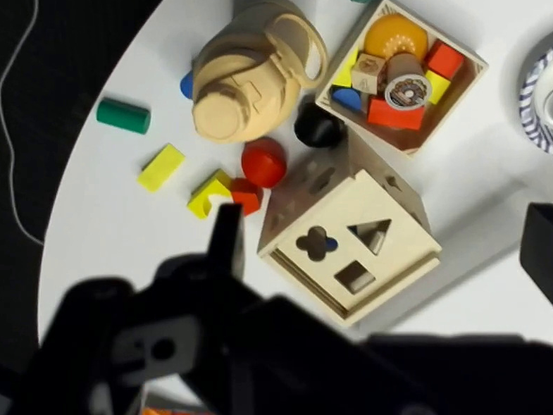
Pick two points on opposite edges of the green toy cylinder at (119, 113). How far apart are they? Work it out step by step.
Actual size ≈ 6.6 cm
Endpoints: (97, 107), (149, 123)
Apparent size = sqrt((149 - 97)^2 + (123 - 107)^2) = 54 px
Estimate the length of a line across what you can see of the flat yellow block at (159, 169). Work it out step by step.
Actual size ≈ 7.0 cm
Endpoints: (143, 187), (177, 150)
Apparent size = sqrt((177 - 143)^2 + (187 - 150)^2) = 50 px
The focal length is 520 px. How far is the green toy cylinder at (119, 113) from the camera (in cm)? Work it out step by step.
Depth = focal length * actual size / apparent size = 520 * 6.6 / 54 = 63.6 cm
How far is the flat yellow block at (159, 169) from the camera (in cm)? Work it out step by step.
Depth = focal length * actual size / apparent size = 520 * 7.0 / 50 = 72.8 cm
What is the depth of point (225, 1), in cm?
59.2
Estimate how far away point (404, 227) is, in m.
0.56
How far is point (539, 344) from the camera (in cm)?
9.7
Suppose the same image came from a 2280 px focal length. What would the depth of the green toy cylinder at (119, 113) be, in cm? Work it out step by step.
Depth = focal length * actual size / apparent size = 2280 * 6.6 / 54 = 278.7 cm
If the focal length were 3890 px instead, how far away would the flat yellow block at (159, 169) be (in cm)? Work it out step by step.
Depth = focal length * actual size / apparent size = 3890 * 7.0 / 50 = 544.6 cm
